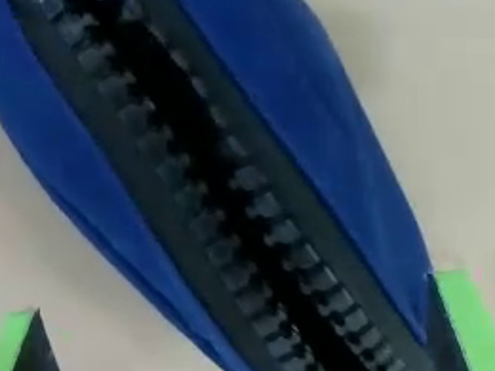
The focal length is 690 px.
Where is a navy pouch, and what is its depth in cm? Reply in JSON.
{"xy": [160, 78], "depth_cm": 15.6}
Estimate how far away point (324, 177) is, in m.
0.158
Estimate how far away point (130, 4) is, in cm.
15.1
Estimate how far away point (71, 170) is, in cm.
15.9
